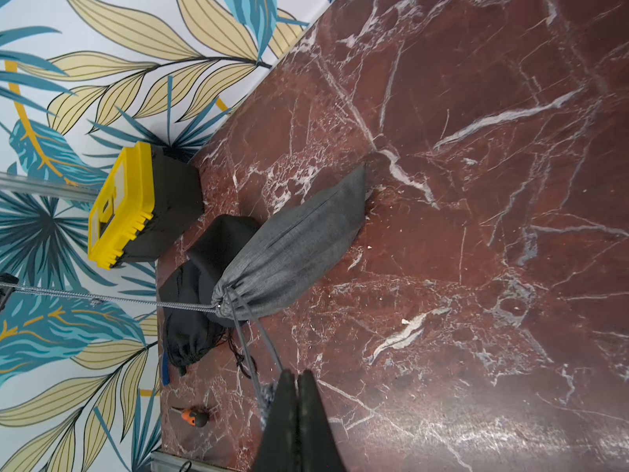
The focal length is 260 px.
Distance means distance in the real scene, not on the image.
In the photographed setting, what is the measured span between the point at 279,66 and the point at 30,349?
86.9cm

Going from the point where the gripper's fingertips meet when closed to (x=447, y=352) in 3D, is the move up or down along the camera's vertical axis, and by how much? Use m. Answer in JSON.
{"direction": "down", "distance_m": 0.075}

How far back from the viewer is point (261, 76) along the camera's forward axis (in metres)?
0.603

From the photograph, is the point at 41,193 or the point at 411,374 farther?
the point at 41,193

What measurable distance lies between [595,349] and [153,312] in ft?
3.284

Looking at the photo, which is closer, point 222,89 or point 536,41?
point 536,41

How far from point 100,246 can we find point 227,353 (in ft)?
1.429

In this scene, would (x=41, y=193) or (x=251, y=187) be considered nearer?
(x=251, y=187)

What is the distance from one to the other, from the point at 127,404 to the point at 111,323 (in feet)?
0.720

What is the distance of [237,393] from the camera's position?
0.531 metres

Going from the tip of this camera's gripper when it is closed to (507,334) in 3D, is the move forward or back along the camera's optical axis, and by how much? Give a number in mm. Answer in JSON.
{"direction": "forward", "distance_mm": 191}

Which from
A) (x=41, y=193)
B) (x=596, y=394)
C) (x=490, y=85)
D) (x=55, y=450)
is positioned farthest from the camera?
(x=41, y=193)

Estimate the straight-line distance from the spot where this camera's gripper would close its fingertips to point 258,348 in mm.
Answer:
450

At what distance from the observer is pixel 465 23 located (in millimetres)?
335

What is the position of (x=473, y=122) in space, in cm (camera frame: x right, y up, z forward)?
(18.3, 12.3, 32.1)

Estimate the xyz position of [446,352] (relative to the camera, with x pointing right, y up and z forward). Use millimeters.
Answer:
(150, -124, 318)

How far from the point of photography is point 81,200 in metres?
0.782

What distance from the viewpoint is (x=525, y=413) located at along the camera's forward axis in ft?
0.898

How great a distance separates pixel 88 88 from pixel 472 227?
744 mm

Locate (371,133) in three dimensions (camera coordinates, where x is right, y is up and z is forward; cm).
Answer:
(8.3, 14.1, 39.9)

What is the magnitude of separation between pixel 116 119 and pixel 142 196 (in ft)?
0.734

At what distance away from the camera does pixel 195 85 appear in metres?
0.581

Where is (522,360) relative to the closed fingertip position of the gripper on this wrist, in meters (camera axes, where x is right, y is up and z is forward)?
(0.210, -0.065, 0.183)

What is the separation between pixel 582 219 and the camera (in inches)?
10.33

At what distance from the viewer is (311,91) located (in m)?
0.480

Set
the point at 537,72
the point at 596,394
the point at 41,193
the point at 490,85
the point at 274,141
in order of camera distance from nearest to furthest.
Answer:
the point at 596,394
the point at 537,72
the point at 490,85
the point at 274,141
the point at 41,193

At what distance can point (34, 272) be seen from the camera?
65.6 centimetres
